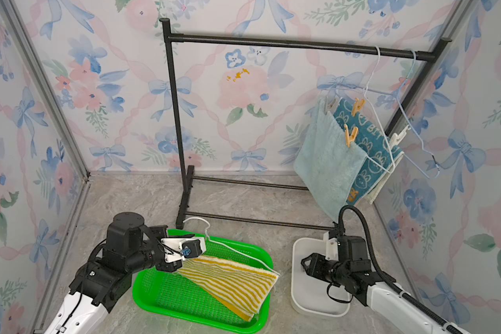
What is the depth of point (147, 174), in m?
1.233
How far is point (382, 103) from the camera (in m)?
1.026
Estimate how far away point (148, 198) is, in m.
1.149
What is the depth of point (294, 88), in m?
0.991
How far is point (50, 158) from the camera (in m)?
1.028
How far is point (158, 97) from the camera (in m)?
1.008
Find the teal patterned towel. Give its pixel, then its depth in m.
(358, 124), 0.853 m
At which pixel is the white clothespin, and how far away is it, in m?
(396, 138), 0.750 m
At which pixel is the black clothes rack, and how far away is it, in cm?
(184, 182), 110.4 cm
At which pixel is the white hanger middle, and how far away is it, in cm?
(381, 123), 70.2 cm
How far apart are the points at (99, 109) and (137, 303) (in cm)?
67.9
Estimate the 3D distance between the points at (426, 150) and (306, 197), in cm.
49.6
